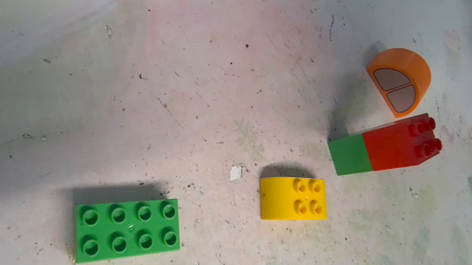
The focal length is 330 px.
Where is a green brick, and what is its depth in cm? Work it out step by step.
Position in the image: (131, 228)
Opposite edges: (75, 234), (179, 227)
Size in the image = √((179 − 75)² + (234 − 227)²) = 104 px
Real size ≈ 6.2 cm
Depth = focal length × real size ÷ size in the image = 330 × 6.2 ÷ 104 = 19.7 cm
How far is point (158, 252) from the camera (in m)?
0.207
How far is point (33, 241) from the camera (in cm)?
19.6
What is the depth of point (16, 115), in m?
0.202
